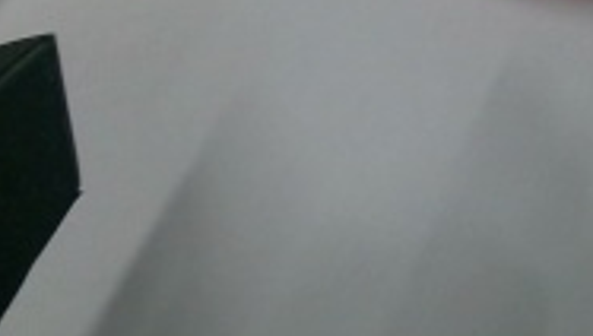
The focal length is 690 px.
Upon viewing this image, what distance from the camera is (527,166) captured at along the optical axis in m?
0.131

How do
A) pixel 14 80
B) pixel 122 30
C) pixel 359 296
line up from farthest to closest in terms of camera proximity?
pixel 122 30 → pixel 359 296 → pixel 14 80

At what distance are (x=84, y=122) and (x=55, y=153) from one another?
0.159 feet

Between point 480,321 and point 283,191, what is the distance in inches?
1.63

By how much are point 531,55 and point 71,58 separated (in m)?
0.095

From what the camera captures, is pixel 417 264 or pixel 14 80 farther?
pixel 417 264

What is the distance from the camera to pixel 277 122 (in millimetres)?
135

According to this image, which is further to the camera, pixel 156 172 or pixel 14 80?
pixel 156 172

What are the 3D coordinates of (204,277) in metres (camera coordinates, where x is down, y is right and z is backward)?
(0.019, -0.016, -0.124)

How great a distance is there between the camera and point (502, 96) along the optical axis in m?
0.136

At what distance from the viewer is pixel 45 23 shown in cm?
14.5

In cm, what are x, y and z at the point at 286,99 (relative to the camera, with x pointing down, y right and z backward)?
(-1.4, -0.2, -13.7)

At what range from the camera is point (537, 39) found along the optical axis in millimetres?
142

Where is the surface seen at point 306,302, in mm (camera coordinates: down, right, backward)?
(23, 2, -122)

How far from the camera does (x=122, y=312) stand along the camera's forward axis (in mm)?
122

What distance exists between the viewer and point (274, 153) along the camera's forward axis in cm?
13.3

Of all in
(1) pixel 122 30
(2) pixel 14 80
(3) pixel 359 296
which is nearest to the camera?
(2) pixel 14 80

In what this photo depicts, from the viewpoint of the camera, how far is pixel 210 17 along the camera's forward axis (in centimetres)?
14.5

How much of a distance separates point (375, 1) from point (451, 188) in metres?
0.045

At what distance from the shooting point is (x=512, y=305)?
4.75 inches

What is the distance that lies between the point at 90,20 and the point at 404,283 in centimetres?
8.4

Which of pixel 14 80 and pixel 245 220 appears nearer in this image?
pixel 14 80

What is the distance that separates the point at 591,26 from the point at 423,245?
0.205 ft
